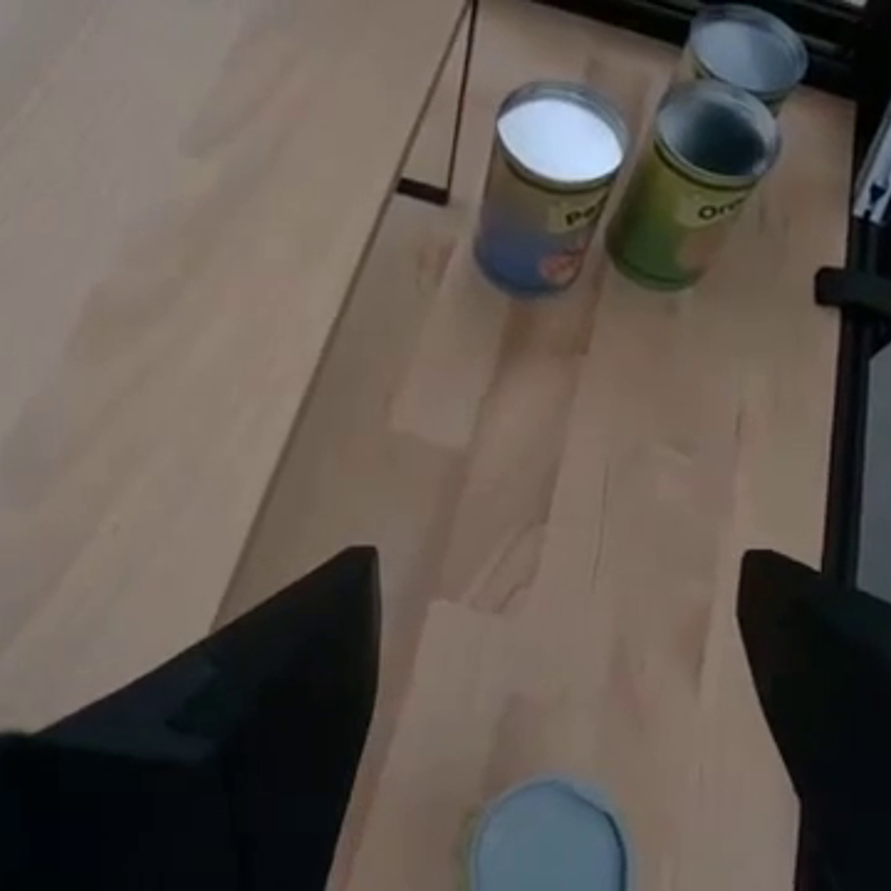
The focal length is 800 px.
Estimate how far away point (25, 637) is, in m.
0.22
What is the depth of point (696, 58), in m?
0.44
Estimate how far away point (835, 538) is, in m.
0.44
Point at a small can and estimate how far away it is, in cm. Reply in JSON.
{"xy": [545, 845], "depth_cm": 31.3}
